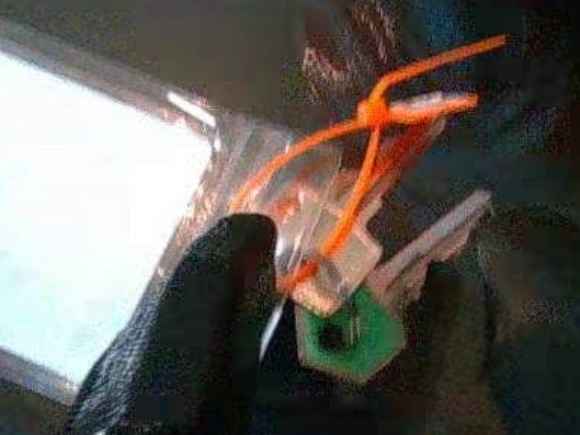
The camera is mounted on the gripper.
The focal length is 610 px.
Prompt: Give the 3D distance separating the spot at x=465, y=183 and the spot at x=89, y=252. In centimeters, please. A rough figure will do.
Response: Roughly 8 centimeters in a straight line.

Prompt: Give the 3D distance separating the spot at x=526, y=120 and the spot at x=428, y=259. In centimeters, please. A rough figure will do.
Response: Roughly 4 centimeters in a straight line.

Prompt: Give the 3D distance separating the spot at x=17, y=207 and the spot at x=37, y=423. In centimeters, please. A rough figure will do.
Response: Roughly 4 centimeters in a straight line.

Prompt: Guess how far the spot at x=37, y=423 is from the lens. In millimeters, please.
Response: Depth: 116 millimeters.

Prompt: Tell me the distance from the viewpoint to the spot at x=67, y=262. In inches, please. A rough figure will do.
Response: That's 5 inches.

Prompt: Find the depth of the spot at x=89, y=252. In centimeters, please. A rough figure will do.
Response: Somewhere near 12 centimeters.

